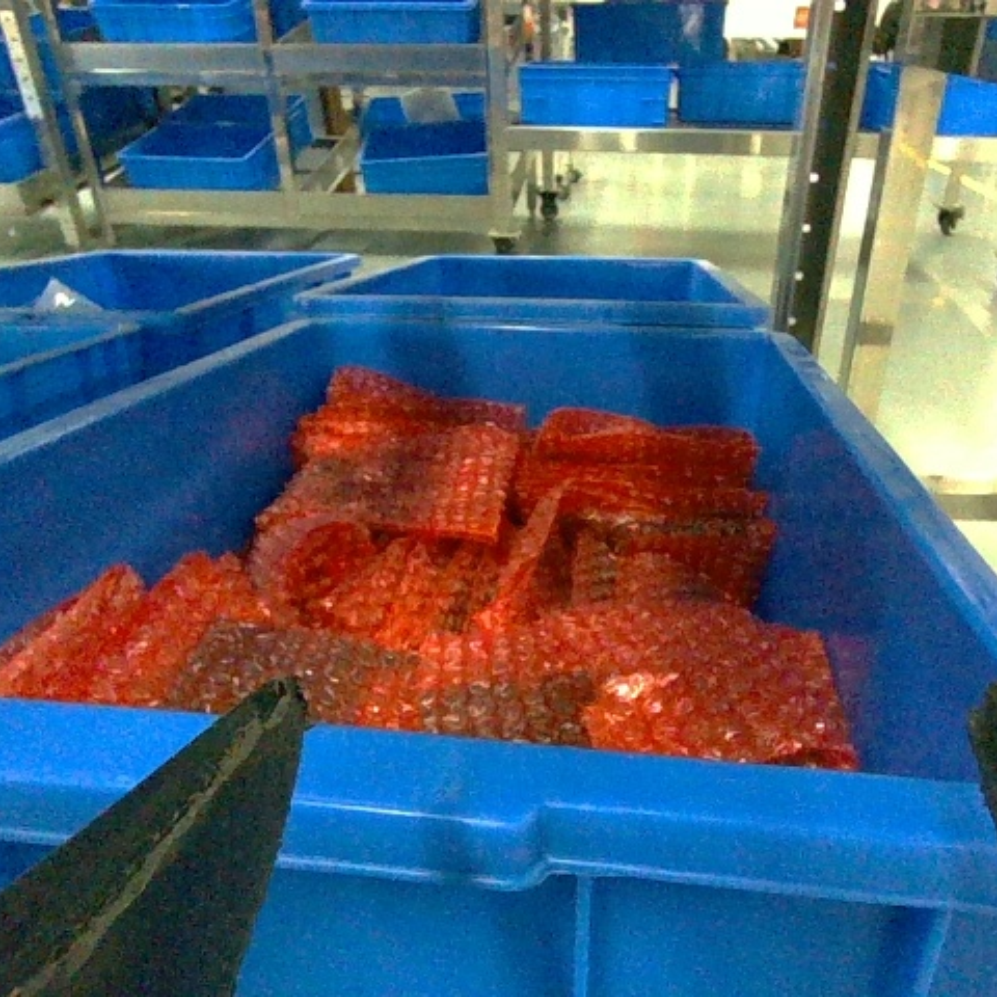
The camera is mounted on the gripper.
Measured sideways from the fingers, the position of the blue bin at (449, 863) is 28 millimetres to the left.
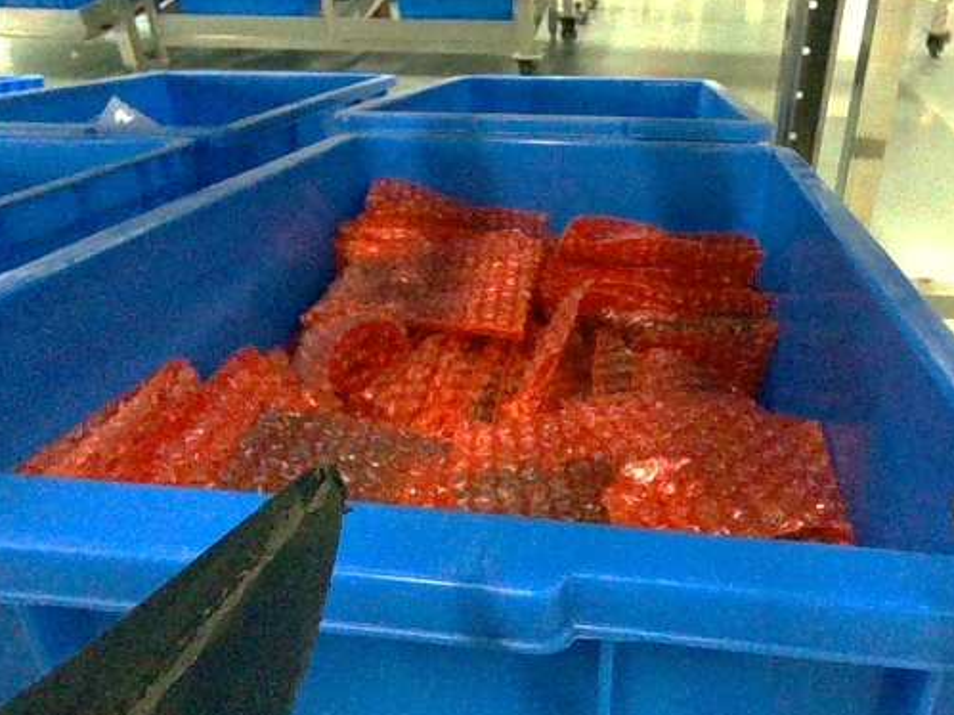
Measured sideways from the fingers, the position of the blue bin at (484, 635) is 27 millimetres to the left.
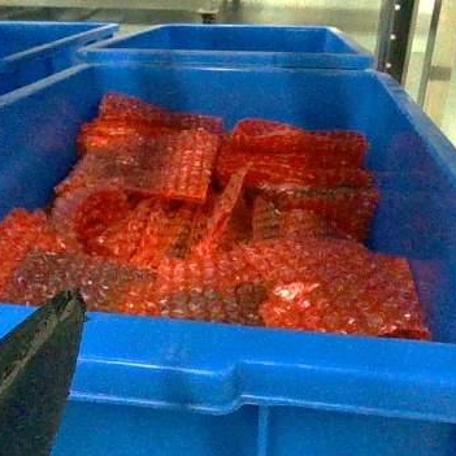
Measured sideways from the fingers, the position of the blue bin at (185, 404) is 25 millimetres to the left.
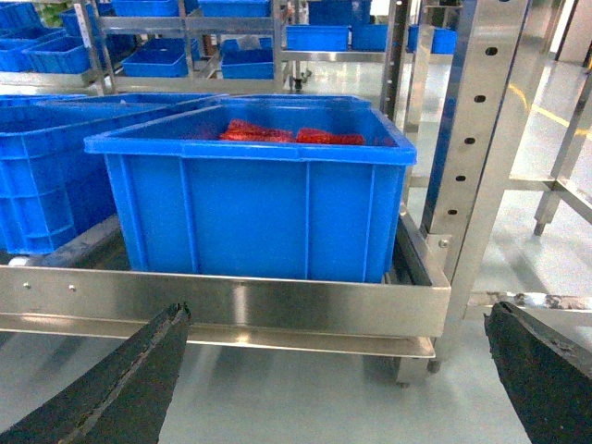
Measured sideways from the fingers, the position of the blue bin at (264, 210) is 54 millimetres to the left.
